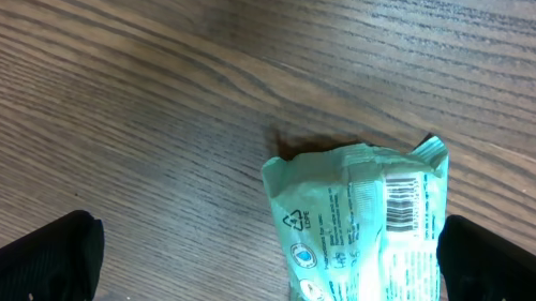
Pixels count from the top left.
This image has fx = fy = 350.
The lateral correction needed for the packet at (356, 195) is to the right.
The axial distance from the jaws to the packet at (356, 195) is 2.0 inches.
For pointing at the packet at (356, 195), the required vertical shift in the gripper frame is down.
